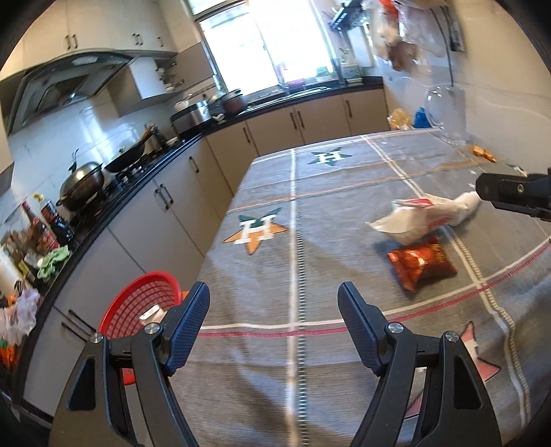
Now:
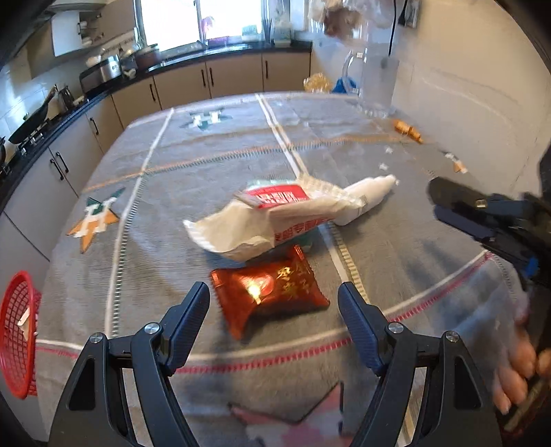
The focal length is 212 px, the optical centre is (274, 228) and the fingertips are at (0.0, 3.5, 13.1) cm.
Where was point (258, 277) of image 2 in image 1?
[421, 250]
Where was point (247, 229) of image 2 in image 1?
[414, 220]
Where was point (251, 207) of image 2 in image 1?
[414, 207]
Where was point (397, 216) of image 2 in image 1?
[488, 218]
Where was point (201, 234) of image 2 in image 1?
[380, 229]
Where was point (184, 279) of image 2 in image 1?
[363, 264]
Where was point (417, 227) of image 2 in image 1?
[502, 225]
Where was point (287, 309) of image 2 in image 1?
[437, 272]
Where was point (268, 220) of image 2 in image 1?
[425, 214]
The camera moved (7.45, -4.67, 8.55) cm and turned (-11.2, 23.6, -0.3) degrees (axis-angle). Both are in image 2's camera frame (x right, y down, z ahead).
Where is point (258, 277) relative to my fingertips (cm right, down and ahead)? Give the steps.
Match in image 1: (421, 250)
Lens distortion: too large to triangulate
Depth by eye: about 13.0 cm
Right of the camera = (x - centre x) * depth / focal length = (258 - 274) * 13.0 / 212 = -1.0 cm
Down from the camera = (y - centre y) * depth / focal length = (277 - 228) * 13.0 / 212 = 3.0 cm
Offset = (right, down, depth) - fingertips = (-1.0, 3.0, 13.0) - (0.0, 3.5, 13.1) = (-1.0, -0.5, -0.1) cm
Would closing now pinch that exact spot? yes
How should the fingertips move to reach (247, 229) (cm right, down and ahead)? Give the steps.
Match in image 1: (414, 220)
Lens distortion: too large to triangulate
Depth by eye: about 13.0 cm
Right of the camera = (x - centre x) * depth / focal length = (247 - 274) * 13.0 / 212 = -1.7 cm
Down from the camera = (y - centre y) * depth / focal length = (229 - 228) * 13.0 / 212 = 0.1 cm
Offset = (right, down, depth) - fingertips = (-1.7, 0.1, 13.0) - (0.0, 3.5, 13.1) = (-1.7, -3.4, -0.1) cm
Would closing now pinch that exact spot? no
